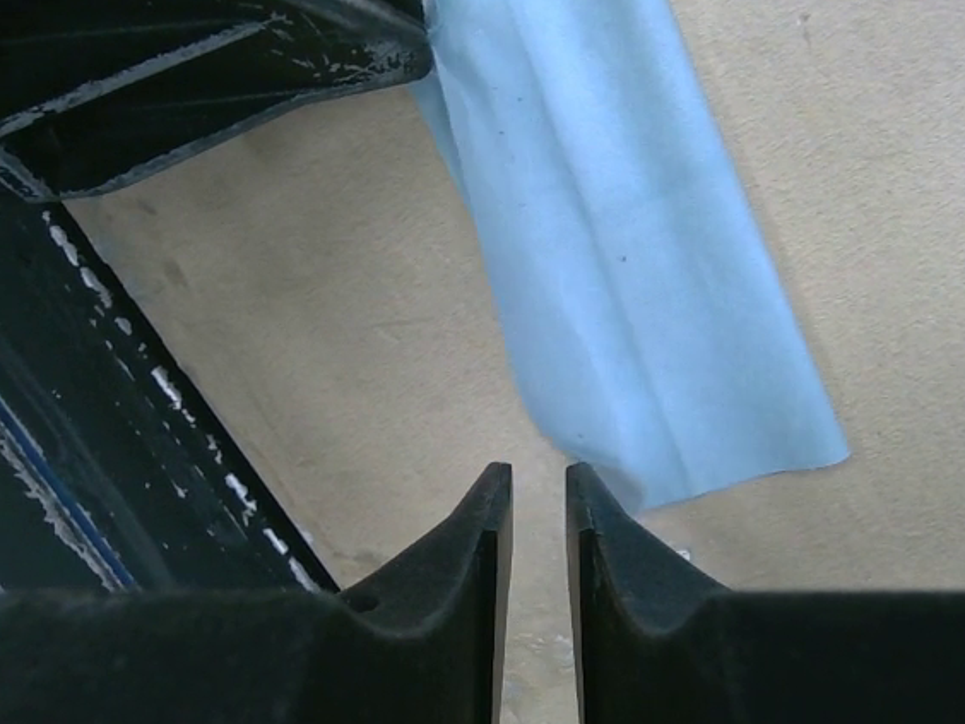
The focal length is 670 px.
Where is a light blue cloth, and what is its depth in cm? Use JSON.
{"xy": [663, 368], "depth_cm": 16.2}
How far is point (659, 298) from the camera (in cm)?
15.8
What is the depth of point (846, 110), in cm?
13.9
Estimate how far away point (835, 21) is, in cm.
13.6
